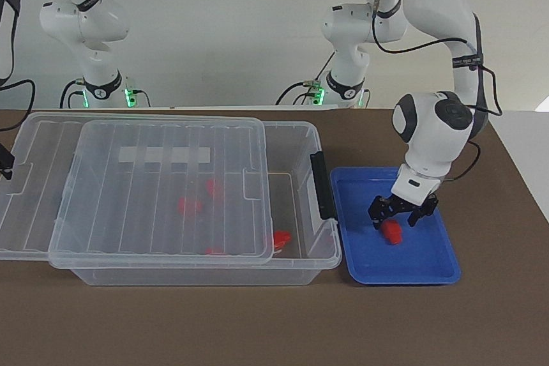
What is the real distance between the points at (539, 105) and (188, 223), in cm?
230.7
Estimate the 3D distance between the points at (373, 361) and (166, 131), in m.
0.685
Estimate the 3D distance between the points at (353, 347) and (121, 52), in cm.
153.9
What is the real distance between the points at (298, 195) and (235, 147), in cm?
24.5
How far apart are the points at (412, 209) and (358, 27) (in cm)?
55.6
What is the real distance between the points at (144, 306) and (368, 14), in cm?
98.3
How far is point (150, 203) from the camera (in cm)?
83.1
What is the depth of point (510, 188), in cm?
109.3
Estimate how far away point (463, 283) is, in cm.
91.9
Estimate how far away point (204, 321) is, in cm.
86.4
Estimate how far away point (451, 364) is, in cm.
82.0
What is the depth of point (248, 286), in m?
0.911
